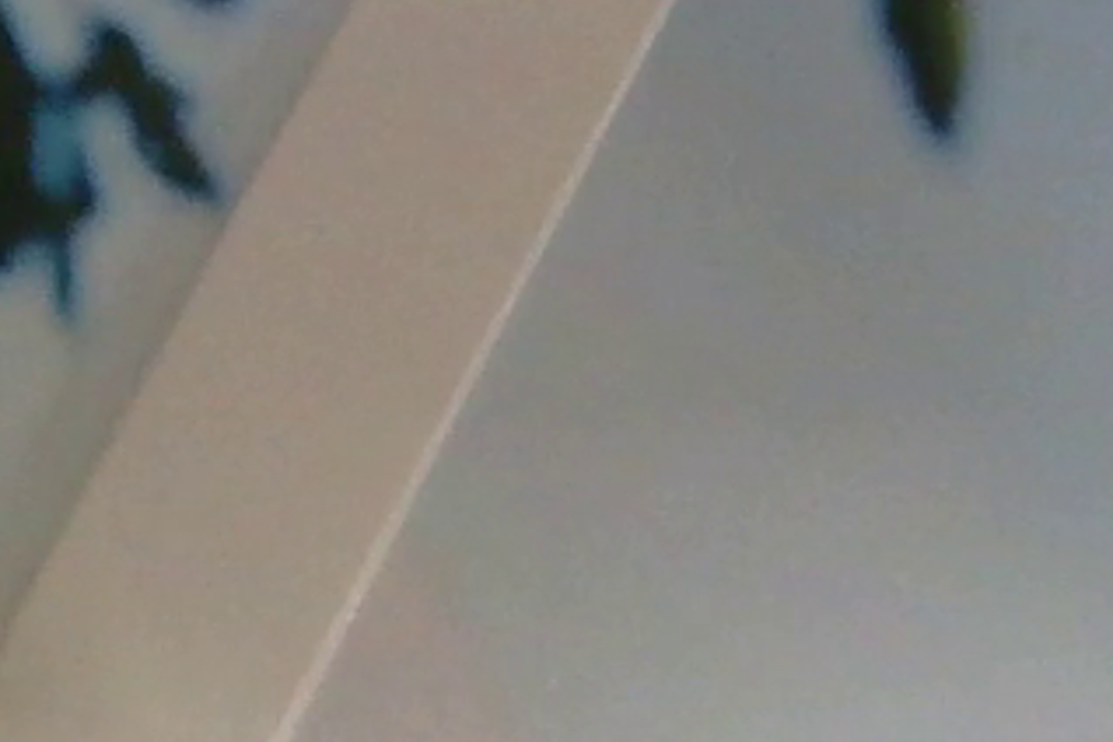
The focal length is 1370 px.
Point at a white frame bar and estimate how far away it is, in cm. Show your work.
Location: (131, 726)
Edges: (223, 246), (472, 380)
Apparent span = √((472 − 223)² + (380 − 246)²) = 283 px
Actual span ≈ 2.5 cm
Distance = focal length × actual span ÷ apparent span = 1370 × 2.5 ÷ 283 = 12.1 cm
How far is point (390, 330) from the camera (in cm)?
12.3
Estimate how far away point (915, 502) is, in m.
0.136
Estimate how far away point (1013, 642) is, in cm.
13.8
